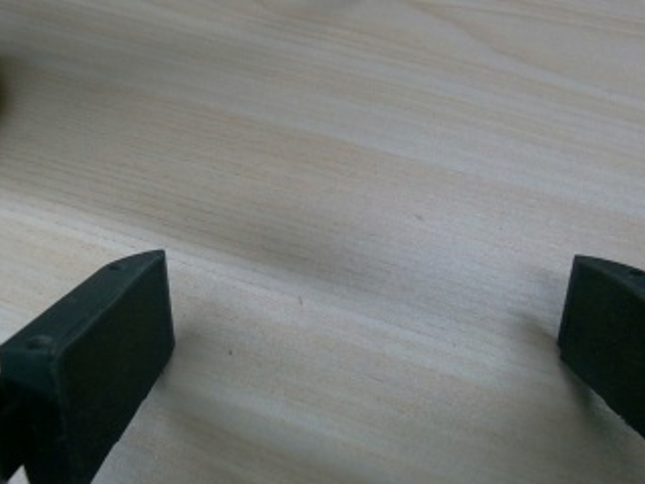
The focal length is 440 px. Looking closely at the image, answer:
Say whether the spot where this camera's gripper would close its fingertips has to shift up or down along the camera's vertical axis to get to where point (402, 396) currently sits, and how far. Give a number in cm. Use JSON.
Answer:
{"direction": "down", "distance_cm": 3.9}

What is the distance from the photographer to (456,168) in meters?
0.169

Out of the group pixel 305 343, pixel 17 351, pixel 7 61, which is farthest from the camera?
pixel 7 61

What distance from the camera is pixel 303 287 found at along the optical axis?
5.70 inches

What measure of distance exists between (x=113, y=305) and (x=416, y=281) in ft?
0.321

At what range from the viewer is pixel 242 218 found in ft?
0.519

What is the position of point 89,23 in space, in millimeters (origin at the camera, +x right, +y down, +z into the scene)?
(-113, -106, 211)

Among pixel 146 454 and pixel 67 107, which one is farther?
pixel 67 107

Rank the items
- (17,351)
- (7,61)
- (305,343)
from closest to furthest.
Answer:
(17,351), (305,343), (7,61)

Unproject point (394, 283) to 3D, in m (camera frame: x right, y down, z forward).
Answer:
(0.024, 0.014, 0.145)

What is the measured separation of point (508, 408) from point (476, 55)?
6.07 inches

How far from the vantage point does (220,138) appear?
0.581ft

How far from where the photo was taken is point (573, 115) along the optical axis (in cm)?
18.2

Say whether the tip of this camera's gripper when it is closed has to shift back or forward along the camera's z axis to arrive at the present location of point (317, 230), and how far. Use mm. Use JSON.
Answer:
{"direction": "forward", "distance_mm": 43}

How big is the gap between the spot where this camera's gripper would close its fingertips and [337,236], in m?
0.042

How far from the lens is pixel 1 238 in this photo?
154 mm

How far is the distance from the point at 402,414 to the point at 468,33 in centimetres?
17.7

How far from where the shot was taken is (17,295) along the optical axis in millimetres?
144

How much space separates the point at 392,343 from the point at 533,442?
4.7cm

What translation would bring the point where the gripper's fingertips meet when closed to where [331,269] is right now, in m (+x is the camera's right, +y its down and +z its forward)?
(-0.006, 0.003, 0.036)

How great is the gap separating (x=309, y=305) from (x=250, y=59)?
0.121m

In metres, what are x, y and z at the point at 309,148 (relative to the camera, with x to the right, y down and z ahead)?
(-0.005, -0.037, 0.174)

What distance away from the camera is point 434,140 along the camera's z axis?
0.176 metres

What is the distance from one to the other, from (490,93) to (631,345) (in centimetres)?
13.7

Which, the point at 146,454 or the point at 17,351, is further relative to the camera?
the point at 146,454

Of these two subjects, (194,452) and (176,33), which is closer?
(194,452)

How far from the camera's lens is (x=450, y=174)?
16.7 centimetres
